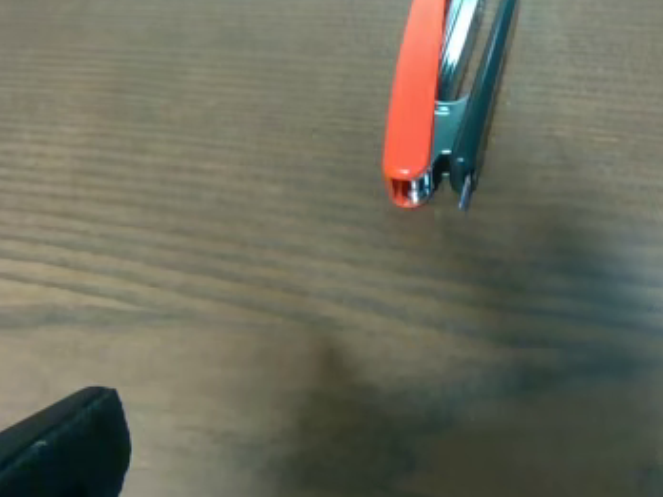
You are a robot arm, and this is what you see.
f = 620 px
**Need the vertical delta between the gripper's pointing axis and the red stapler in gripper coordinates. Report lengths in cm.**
0.7 centimeters up.

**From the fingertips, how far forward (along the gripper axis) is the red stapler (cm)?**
Around 12.7 centimeters.

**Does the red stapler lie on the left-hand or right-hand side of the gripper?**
Right.

